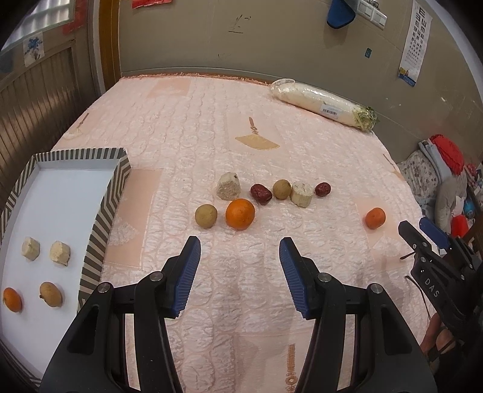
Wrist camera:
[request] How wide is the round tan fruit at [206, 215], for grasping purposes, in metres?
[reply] About 0.023 m.
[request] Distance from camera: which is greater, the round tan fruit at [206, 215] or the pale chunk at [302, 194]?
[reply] Probably the pale chunk.
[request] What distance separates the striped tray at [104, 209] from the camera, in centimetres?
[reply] Looks like 15.7 cm.
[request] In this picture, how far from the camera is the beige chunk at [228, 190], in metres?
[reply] Roughly 0.217 m from the viewpoint.
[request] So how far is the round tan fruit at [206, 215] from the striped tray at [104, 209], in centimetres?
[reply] The distance is about 11.1 cm.
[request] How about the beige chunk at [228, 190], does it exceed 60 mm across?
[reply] Nope
